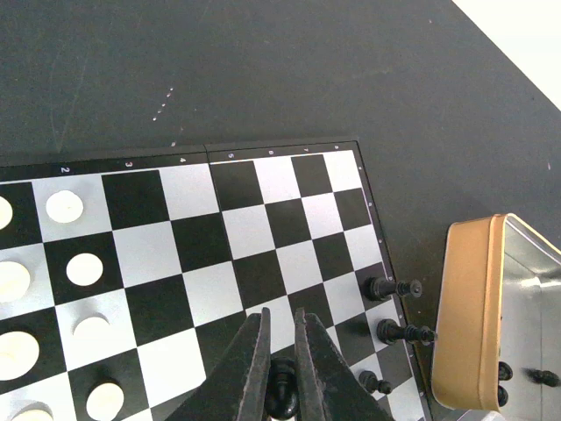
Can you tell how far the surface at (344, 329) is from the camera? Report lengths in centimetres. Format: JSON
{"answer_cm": 24.7}
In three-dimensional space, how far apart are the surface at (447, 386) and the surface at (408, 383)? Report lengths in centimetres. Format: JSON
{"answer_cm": 4.7}
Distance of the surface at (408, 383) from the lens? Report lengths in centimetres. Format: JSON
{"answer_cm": 26.8}
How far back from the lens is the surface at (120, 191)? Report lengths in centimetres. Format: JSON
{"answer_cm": 19.0}
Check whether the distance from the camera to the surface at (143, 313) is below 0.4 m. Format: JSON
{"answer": true}
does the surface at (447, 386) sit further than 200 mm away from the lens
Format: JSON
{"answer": true}
